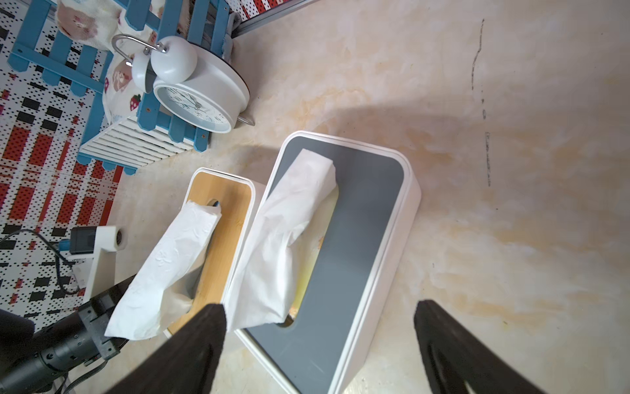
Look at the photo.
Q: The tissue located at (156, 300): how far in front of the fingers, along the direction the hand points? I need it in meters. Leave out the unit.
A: 0.061
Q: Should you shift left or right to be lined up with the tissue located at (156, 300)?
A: left
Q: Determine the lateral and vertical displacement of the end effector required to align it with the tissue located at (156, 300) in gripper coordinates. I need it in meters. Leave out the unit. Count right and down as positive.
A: [-0.132, 0.065]
